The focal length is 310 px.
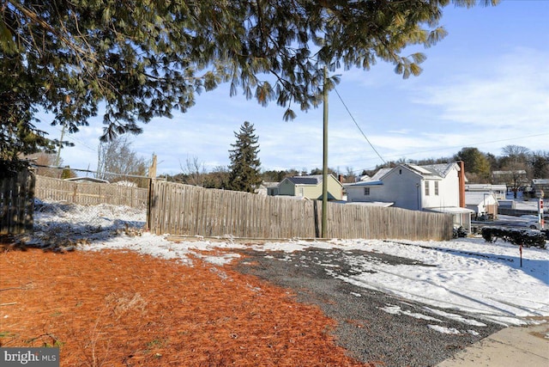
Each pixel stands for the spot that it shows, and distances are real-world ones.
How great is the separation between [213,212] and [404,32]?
26.0 feet

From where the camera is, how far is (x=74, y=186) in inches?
738

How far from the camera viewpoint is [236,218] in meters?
11.0

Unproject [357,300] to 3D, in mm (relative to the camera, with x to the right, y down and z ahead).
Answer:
(1296, 1826, 4898)

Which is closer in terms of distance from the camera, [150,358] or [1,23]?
[1,23]

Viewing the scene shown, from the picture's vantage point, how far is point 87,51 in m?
5.29

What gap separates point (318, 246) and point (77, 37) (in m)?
9.20

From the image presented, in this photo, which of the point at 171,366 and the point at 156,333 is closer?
the point at 171,366

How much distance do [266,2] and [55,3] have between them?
2974 millimetres

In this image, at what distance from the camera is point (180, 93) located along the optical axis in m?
7.10

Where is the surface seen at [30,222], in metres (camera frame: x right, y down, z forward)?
(-6.78, 1.07, 8.70)

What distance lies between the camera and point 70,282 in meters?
4.71

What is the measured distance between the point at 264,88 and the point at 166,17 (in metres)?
1.71

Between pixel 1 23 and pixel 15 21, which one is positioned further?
pixel 15 21

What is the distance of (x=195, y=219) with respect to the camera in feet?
33.0

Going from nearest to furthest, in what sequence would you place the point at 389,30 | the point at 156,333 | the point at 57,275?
the point at 156,333
the point at 389,30
the point at 57,275

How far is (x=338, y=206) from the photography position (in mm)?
14273

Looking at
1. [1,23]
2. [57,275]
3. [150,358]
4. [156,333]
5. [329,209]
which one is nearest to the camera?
[1,23]

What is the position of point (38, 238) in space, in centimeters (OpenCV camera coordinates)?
(-607, 141, 803)

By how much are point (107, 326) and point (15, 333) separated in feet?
2.58

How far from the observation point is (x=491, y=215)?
42469 millimetres

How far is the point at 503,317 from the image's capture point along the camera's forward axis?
464cm

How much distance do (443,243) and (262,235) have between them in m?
11.3
